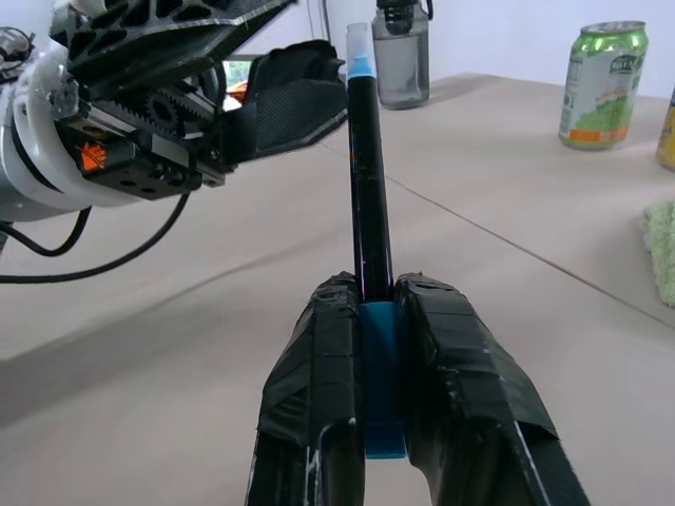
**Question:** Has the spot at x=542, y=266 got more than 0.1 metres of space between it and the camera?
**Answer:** Yes.

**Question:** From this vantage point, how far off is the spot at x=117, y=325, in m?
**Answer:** 0.290 metres.

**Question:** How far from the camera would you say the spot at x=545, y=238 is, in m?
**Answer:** 0.298 metres.

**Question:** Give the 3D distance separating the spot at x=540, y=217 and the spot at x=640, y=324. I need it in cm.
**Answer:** 11.9 centimetres.

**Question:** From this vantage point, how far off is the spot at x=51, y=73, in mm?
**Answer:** 154 millimetres.

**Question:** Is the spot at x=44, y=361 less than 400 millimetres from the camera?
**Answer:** Yes.

